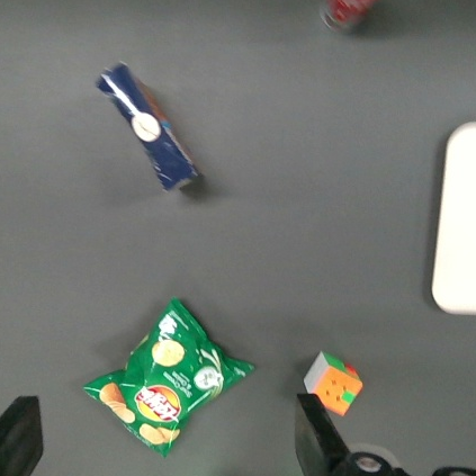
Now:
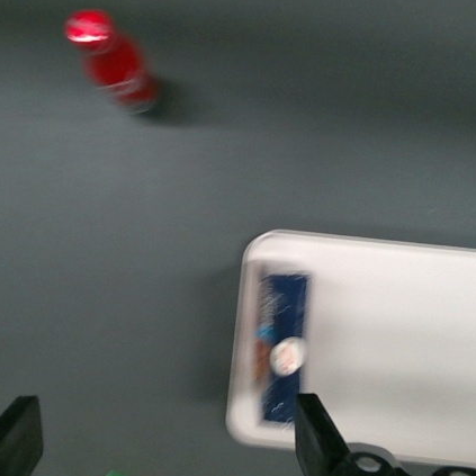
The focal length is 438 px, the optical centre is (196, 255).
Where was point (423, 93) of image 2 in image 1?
out of view
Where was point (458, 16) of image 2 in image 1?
out of view
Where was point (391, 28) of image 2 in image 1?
out of view
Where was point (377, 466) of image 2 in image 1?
on the gripper
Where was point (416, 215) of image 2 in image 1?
out of view
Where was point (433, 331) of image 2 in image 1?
out of view
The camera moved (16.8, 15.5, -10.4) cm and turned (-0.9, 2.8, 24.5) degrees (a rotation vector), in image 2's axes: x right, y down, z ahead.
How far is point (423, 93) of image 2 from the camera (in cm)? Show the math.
Match in image 1: out of view, so can't triangulate
Depth ~ 50.0 cm
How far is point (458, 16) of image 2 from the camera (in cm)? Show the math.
Match in image 1: out of view, so can't triangulate
Depth ~ 48.9 cm
